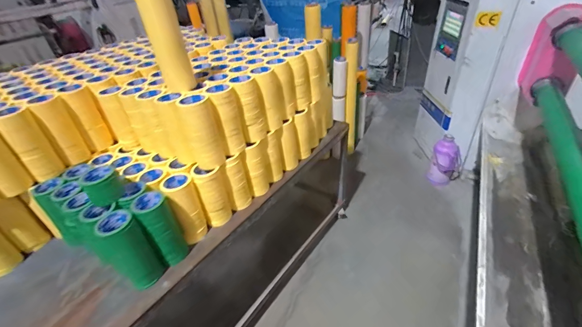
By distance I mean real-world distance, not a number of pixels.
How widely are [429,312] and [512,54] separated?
5.028 ft

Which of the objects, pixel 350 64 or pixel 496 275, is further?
pixel 350 64

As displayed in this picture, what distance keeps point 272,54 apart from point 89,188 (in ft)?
2.733

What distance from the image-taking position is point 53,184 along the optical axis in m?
0.973

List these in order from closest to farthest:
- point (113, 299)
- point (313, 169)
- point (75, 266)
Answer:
point (113, 299)
point (75, 266)
point (313, 169)

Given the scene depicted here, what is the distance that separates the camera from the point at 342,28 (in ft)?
8.062

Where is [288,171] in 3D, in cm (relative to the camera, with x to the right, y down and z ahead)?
(-1.1, 3.7, 129.3)

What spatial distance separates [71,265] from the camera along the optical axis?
3.267 feet

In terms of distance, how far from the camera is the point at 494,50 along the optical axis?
1725 millimetres

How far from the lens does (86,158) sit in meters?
1.096

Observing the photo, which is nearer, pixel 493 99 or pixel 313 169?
pixel 493 99

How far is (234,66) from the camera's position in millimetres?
1166

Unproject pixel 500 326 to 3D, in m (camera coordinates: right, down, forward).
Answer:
(0.757, 0.589, 1.036)

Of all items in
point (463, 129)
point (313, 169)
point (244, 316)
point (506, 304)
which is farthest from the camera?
point (313, 169)

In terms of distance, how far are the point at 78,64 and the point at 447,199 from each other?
2355 millimetres

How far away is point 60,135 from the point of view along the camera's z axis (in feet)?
3.316

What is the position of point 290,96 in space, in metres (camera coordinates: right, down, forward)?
(-0.003, -0.276, 1.179)

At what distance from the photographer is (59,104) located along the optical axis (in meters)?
0.974

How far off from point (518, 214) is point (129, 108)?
1741mm

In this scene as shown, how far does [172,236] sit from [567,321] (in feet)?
4.527

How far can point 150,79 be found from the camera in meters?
1.129

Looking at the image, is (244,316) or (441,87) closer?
(244,316)

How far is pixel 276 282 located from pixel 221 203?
2.330 feet
